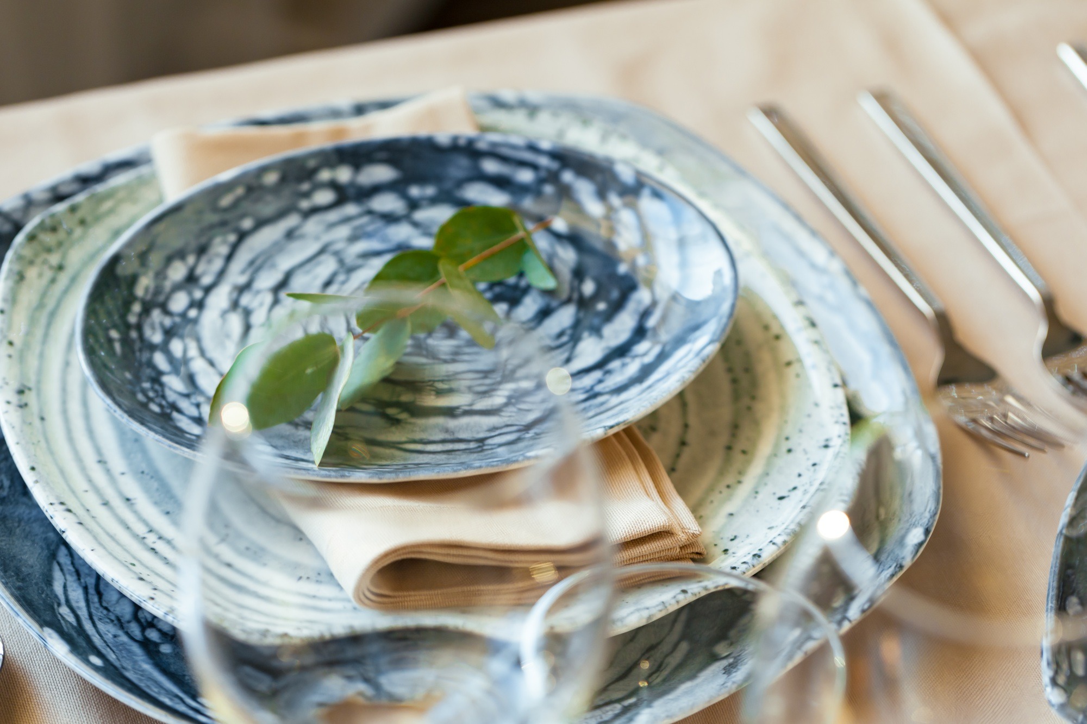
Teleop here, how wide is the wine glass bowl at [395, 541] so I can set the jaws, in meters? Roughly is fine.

0.10 meters

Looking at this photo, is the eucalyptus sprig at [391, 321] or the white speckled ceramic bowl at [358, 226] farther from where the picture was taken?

the white speckled ceramic bowl

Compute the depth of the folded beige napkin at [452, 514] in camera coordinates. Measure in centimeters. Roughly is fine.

36 centimeters

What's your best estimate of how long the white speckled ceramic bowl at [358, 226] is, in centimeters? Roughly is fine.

20 centimeters

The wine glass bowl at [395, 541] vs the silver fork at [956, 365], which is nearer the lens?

the wine glass bowl

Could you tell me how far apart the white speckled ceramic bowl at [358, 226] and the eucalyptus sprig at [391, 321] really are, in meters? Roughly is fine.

0.10 meters

